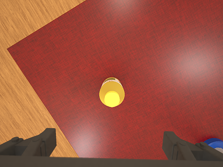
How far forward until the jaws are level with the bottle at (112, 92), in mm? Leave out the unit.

140

